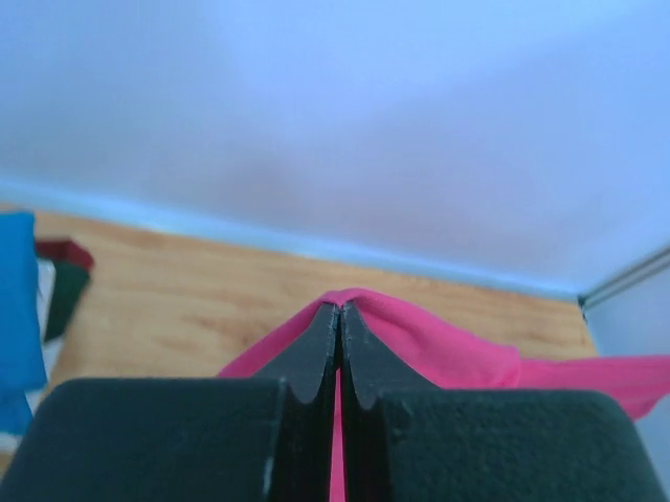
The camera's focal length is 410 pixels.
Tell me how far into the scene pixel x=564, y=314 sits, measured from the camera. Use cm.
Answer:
81.8 centimeters
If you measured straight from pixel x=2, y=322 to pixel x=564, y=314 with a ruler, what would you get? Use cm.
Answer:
88.3 centimeters
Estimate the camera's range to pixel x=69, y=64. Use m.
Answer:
0.416 meters
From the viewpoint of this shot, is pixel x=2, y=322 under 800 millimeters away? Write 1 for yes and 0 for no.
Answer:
1
